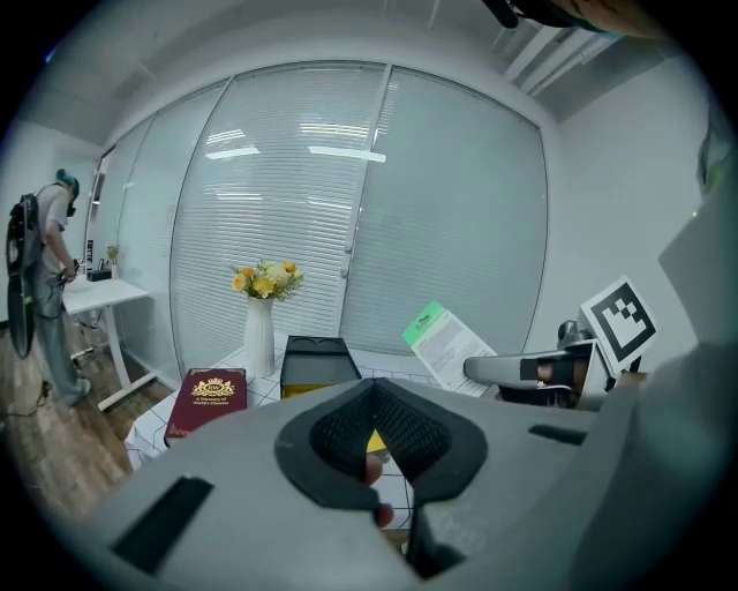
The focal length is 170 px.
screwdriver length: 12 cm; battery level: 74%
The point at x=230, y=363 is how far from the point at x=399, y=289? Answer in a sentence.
The real-world distance between the point at x=399, y=289 and the point at x=230, y=363 is approximately 0.697 m.
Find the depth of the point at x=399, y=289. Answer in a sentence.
The point at x=399, y=289 has a depth from the camera of 0.757 m.
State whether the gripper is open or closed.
Slightly open
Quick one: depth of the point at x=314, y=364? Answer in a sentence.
The camera is separated from the point at x=314, y=364 by 0.473 m.
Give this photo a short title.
Gripper View of a Table with Flowers
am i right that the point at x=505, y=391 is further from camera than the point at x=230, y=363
No
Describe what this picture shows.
A fisheye view past a gripper shows a table with a vase of yellow and white flowers, a dark red book and a black tray-like object, in a room with large glass panels and blinds, while a person stands at another white table on the left.
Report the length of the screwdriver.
12 cm
